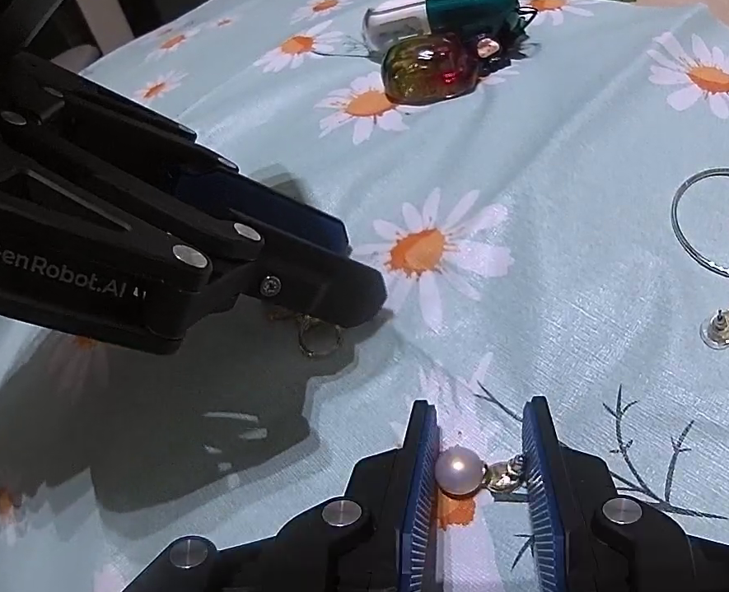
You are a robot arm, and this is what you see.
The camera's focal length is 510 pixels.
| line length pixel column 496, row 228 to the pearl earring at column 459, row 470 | 77 millimeters. |
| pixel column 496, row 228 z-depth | 151 millimeters. |
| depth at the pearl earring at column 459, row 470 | 107 millimeters. |
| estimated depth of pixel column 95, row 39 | 1200 millimeters. |
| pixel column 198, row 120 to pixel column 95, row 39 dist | 1343 millimeters. |
